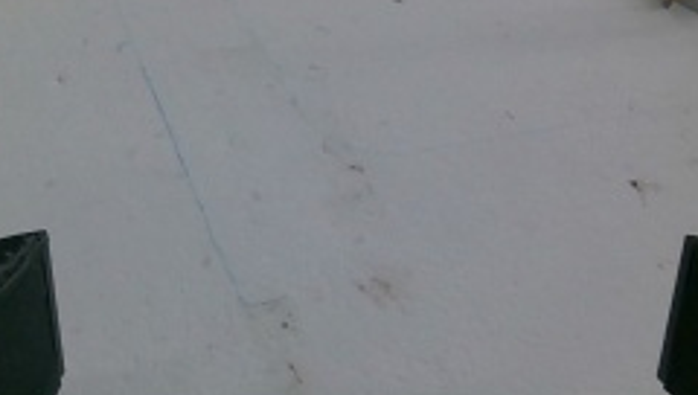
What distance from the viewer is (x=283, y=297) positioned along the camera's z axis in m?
0.191

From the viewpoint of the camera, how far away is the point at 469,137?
0.874 ft

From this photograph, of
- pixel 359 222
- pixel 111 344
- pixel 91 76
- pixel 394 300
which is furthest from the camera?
pixel 91 76

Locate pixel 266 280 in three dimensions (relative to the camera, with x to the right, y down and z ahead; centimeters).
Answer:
(-2.6, 2.6, 19.5)

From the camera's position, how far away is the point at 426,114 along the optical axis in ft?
0.896

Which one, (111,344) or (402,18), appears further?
(402,18)

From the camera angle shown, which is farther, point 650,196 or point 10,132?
point 650,196

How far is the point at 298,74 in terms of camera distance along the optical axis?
277 mm

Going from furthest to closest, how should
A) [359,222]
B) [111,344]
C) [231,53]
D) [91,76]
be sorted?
[231,53] → [91,76] → [359,222] → [111,344]

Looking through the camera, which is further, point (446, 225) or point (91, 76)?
point (91, 76)

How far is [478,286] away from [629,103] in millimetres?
153

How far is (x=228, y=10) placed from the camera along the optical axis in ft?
0.998

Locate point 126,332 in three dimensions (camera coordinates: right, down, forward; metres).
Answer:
(-0.063, 0.038, 0.172)

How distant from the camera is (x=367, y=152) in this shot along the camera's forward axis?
0.248 metres

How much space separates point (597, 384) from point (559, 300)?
1.21 inches

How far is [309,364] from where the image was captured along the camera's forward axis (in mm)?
176

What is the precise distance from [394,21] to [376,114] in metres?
0.081

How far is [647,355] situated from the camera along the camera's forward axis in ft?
0.664

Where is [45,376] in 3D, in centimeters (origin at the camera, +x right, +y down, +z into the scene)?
(-3.7, 2.2, 7.3)

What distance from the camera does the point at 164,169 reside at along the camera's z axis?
22.0cm

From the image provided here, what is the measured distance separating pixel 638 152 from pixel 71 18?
255mm

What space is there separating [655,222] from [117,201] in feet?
0.653

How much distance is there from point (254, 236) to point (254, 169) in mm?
32
